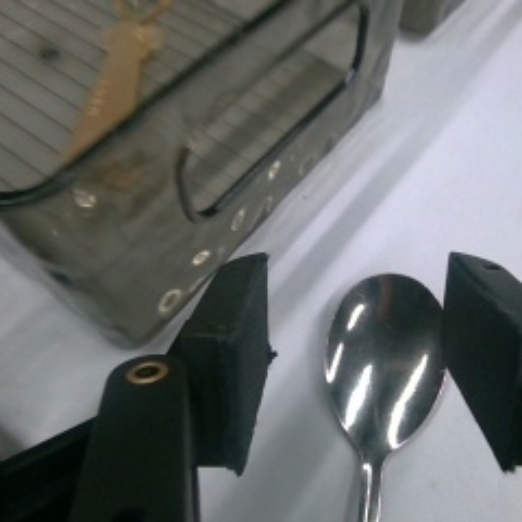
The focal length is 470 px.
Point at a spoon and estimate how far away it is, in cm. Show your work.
Position in the image: (383, 357)
Edge pixels: (331, 398), (436, 398)
Size in the image = 436 - 331 = 105 px
True size ≈ 3.0 cm
Depth = focal length × true size / size in the image = 470 × 3.0 / 105 = 13.4 cm
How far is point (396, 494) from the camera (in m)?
0.129
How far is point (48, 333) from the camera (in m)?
0.145
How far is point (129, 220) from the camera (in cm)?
10.4
